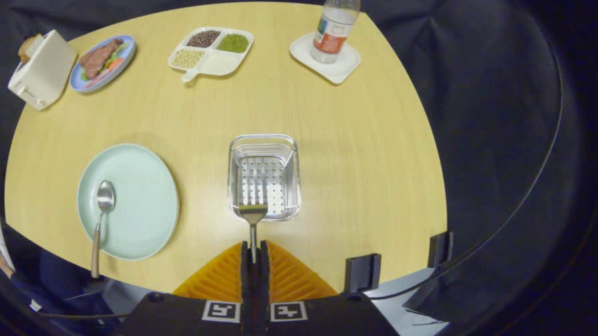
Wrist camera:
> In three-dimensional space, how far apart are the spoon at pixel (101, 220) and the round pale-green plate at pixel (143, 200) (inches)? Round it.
4 inches
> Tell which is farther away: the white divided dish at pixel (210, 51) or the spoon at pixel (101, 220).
the white divided dish
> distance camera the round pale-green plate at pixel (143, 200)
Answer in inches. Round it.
11 inches
